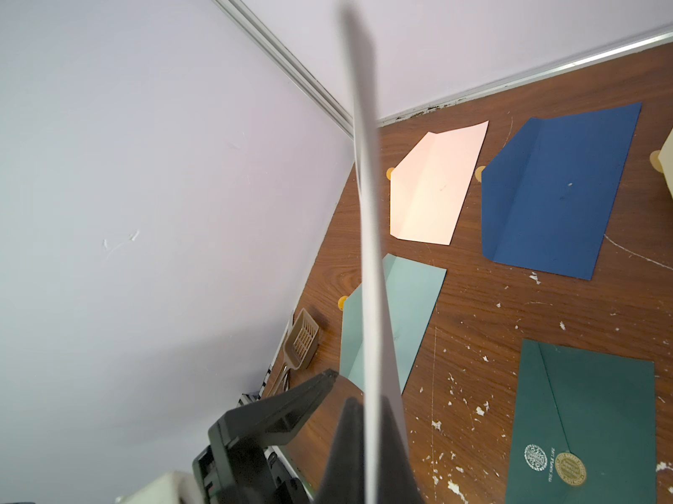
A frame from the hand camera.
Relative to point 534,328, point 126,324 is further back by 23.3 cm.
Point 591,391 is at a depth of 27.4 cm.
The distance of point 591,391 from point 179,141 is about 74.9 cm.
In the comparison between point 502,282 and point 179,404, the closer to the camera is point 502,282.
